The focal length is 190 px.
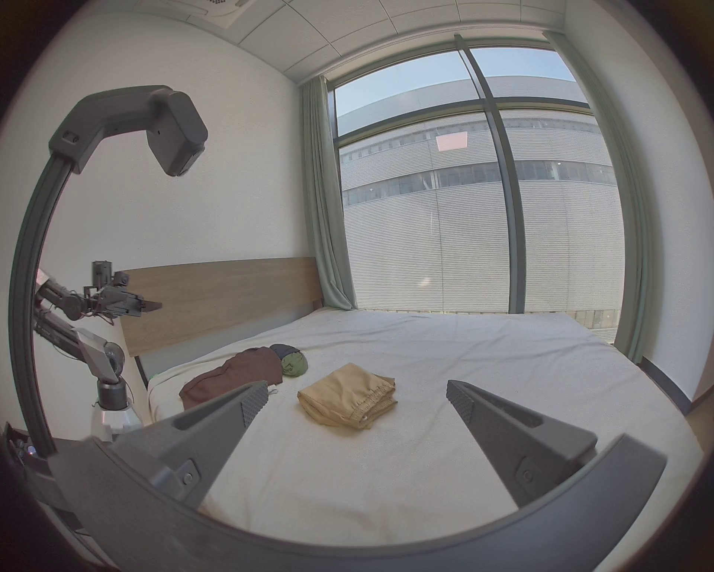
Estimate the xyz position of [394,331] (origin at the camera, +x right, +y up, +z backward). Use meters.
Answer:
(0.225, -0.253, -1.083)

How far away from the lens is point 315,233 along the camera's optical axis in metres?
1.614

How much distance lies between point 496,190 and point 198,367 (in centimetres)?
211.6

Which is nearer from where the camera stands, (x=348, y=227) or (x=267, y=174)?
(x=267, y=174)

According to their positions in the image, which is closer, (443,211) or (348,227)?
(443,211)

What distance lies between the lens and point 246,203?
1176 millimetres

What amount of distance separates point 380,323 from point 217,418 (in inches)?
48.15

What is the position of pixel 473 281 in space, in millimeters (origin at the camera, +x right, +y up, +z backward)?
(895, 43, -1325)

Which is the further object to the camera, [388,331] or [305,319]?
[305,319]

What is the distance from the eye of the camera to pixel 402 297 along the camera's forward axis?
1597mm

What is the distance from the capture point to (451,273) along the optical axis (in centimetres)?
139.4

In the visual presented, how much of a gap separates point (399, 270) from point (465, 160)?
104.2 cm

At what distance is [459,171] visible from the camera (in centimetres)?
124.0

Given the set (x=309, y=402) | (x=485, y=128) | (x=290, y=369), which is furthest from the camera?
(x=485, y=128)

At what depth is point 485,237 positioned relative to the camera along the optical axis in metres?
1.237

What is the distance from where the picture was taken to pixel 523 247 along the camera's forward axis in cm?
100.6

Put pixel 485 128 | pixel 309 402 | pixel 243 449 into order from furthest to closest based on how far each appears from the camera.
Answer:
pixel 485 128 > pixel 309 402 > pixel 243 449

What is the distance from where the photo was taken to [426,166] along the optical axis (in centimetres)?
134.9

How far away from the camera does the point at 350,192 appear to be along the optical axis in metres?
1.661

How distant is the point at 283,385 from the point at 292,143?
1932mm

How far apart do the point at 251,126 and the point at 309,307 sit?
62.33 inches

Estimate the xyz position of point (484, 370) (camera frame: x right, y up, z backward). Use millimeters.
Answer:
(461, -297, -574)

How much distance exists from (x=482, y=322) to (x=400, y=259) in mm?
795
